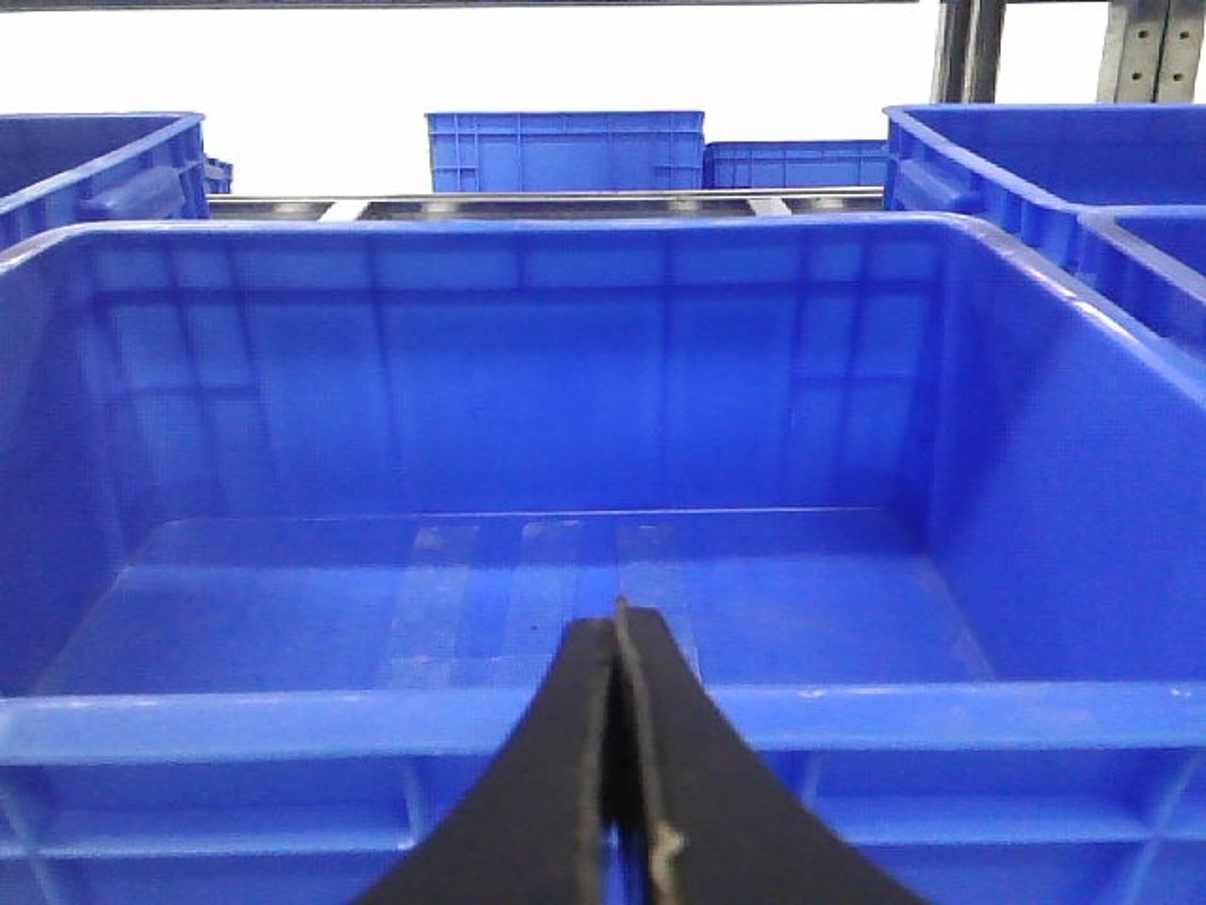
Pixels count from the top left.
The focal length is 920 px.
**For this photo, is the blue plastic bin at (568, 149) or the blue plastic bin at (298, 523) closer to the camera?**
The blue plastic bin at (298, 523).

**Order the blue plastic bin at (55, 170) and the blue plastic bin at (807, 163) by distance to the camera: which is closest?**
The blue plastic bin at (55, 170).

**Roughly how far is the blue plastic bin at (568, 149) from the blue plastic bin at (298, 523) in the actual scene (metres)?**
Around 0.891 m.

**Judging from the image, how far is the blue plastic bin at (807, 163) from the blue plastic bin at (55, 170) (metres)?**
Around 1.086 m.

